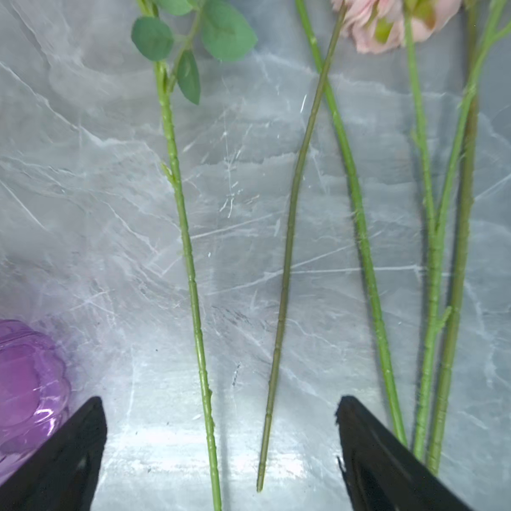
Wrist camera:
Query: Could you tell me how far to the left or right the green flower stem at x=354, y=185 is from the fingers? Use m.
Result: Right by 0.087 m
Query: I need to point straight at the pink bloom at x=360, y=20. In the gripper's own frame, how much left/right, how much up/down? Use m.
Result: Right by 0.088 m, then up by 0.124 m
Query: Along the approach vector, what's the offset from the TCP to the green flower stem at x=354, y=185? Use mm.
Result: 117 mm
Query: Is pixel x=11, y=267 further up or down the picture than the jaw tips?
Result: Up
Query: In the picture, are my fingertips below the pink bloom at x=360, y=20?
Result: Yes
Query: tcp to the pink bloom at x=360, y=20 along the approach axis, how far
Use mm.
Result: 152 mm
